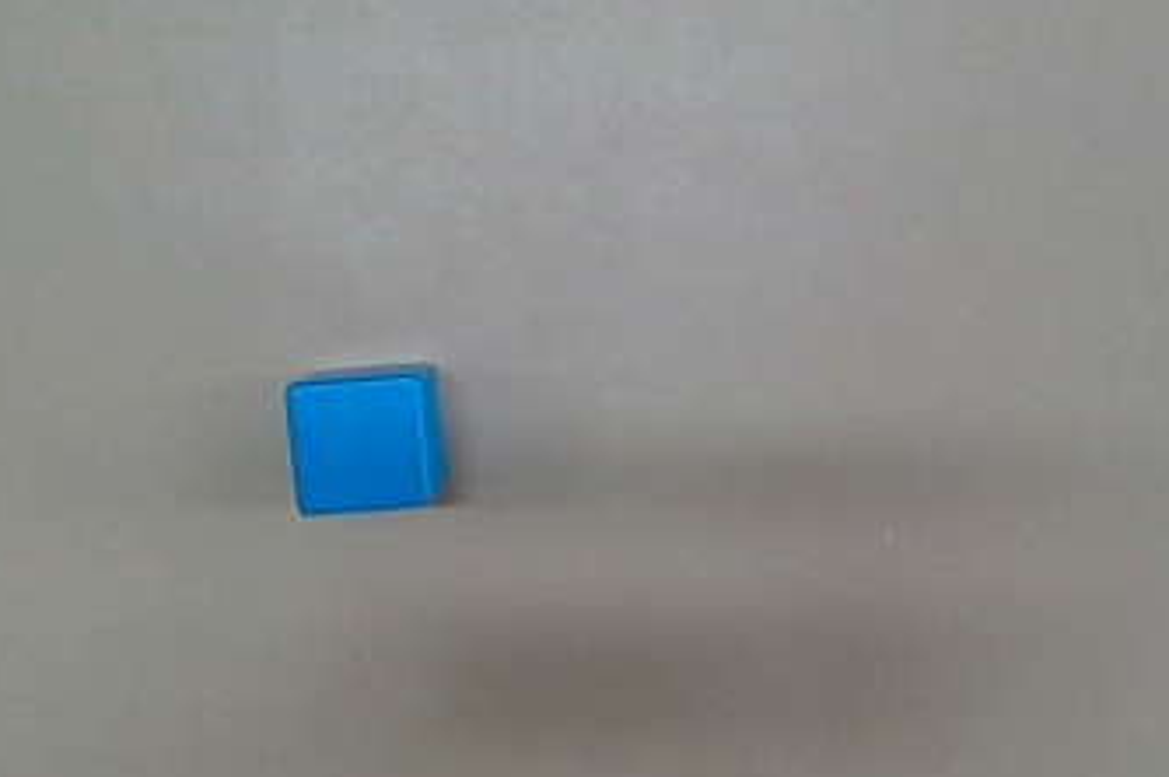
In this gripper camera view, is the small blue cube at (362, 425) too wide to fit between fingers that open to 0.1 m? Format: JSON
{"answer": false}
Holding the camera still, in which sideways direction must the small blue cube at (362, 425) be moved to be centred in the image? Format: JSON
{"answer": "right"}
